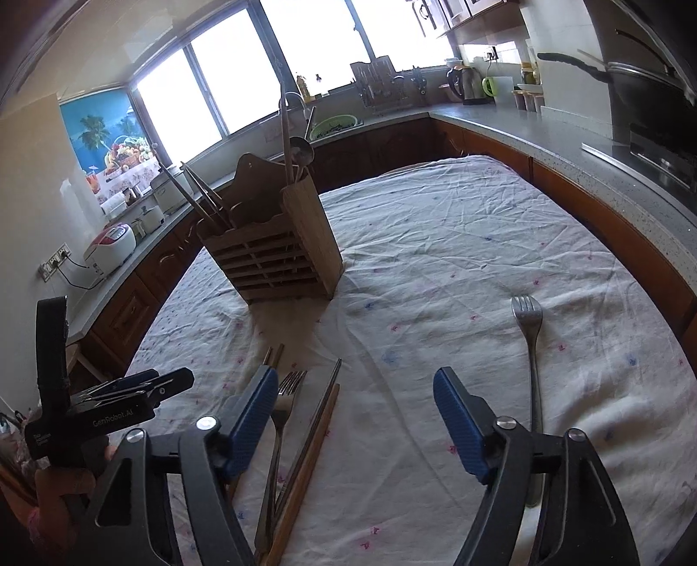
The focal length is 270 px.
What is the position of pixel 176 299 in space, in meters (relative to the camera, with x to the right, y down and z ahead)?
(-0.382, 0.002, 0.486)

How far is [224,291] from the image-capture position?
420 mm

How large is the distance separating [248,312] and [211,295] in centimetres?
13.5

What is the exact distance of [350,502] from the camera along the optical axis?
0.147 metres

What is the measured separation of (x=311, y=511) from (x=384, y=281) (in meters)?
0.243

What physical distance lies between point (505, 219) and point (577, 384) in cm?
25.0

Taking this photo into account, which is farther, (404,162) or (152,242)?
(404,162)

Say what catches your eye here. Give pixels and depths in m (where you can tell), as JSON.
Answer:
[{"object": "kettle", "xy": [462, 83], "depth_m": 0.995}, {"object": "fork", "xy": [287, 392], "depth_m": 0.234}, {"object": "rice cooker", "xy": [111, 244]}]

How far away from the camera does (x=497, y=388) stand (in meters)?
0.174

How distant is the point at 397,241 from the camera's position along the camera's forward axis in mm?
359

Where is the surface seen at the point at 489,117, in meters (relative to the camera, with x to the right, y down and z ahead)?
(0.465, -0.625, 0.679)

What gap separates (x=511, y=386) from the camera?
170mm

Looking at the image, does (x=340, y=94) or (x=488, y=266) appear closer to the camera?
(x=488, y=266)

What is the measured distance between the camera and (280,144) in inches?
66.12

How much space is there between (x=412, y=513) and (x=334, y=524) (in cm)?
5.4

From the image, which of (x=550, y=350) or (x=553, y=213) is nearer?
(x=550, y=350)

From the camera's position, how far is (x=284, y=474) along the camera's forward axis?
0.174 m

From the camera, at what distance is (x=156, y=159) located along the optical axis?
166.8cm
